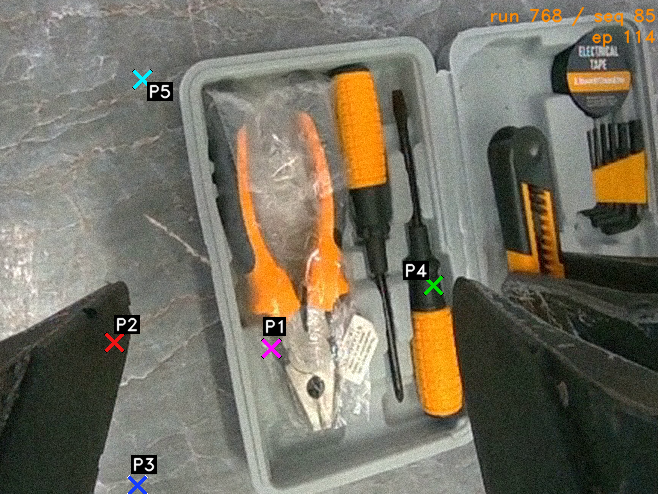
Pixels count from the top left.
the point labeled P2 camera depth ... 5.4 inches
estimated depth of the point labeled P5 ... 10.3 inches
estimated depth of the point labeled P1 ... 10.5 inches
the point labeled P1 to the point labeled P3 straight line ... 3.6 inches
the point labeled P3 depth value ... 10.8 inches
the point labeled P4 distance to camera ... 11.5 inches
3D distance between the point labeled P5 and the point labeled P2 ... 6.4 inches
